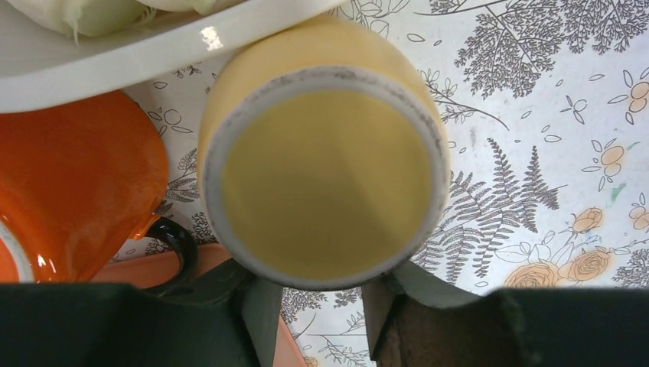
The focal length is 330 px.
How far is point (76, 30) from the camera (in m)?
0.100
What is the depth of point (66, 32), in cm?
10.3
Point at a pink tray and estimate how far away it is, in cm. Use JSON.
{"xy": [142, 271], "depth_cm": 19.5}
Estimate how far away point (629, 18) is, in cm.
15.8
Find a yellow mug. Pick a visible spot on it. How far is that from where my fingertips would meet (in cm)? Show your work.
Where the fingertips would meet: pixel (321, 228), depth ~ 14.9 cm
Yellow mug: pixel (323, 149), depth ~ 7.1 cm
Ahead = object depth - fingertip depth = 7.1 - 14.9 = -7.8 cm
Right of the fingertips ~ 0.2 cm
Down from the fingertips ~ -2.7 cm
Total distance = sqrt(ahead**2 + right**2 + down**2) = sqrt((-7.8)**2 + 0.2**2 + (-2.7)**2) = 8.3 cm
